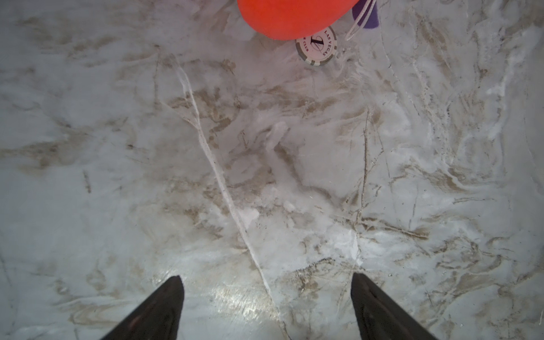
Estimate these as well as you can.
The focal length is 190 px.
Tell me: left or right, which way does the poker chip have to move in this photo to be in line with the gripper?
left
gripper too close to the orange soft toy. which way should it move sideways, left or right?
left
